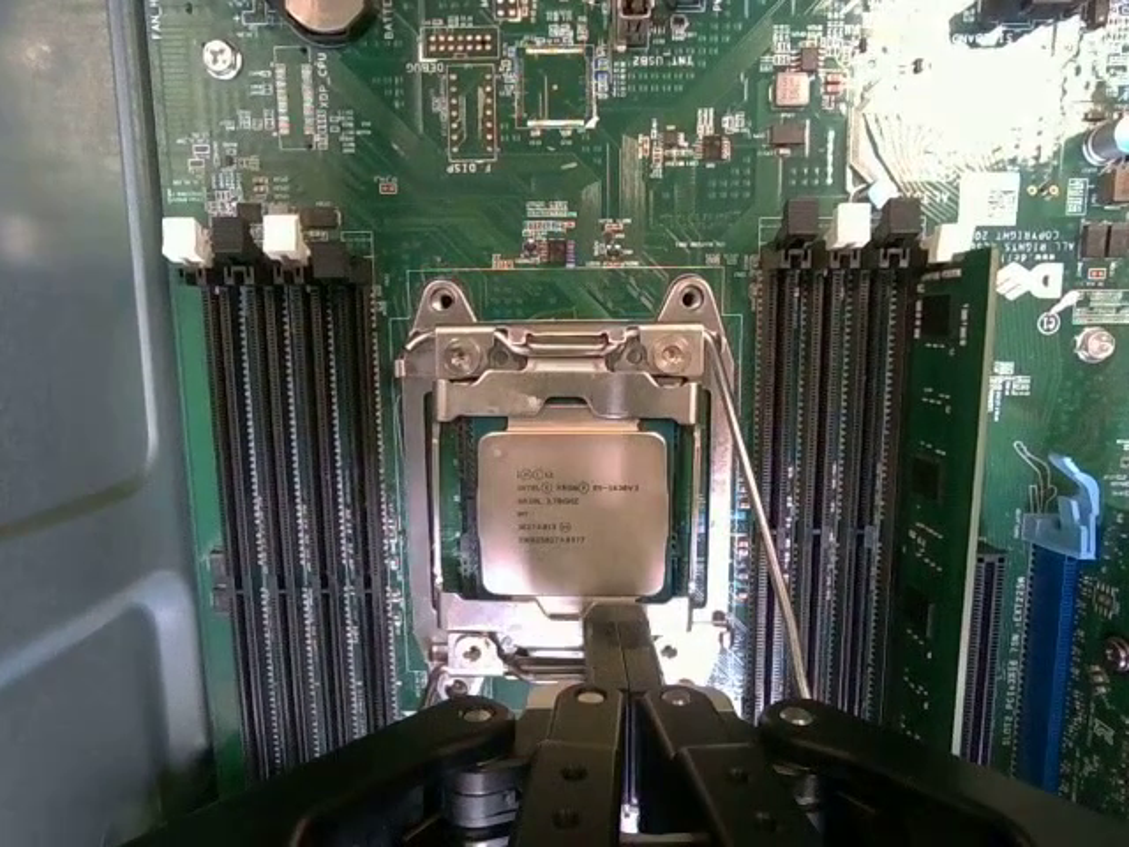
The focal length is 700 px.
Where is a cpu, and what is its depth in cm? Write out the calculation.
Location: (575, 512)
Edges: (477, 514), (669, 514)
Apparent size = 669 − 477 = 192 px
Real size ≈ 4.4 cm
Depth = focal length × real size ÷ apparent size = 700 × 4.4 ÷ 192 = 16.0 cm
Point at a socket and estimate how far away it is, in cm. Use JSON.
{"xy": [565, 352], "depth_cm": 15.4}
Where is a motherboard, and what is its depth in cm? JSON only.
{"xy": [583, 157], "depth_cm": 15.3}
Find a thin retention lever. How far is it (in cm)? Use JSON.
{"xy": [768, 544], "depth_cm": 16.4}
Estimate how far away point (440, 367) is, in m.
0.15
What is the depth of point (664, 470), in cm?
15.6
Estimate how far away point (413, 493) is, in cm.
16.4
